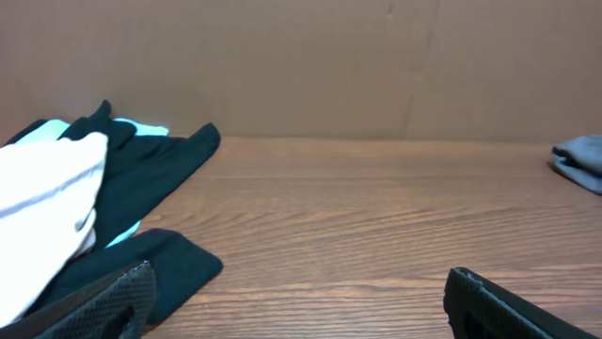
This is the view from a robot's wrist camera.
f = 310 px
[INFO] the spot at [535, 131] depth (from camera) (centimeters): 76.6
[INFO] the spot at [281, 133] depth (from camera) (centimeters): 63.6
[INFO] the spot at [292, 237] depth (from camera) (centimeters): 37.0
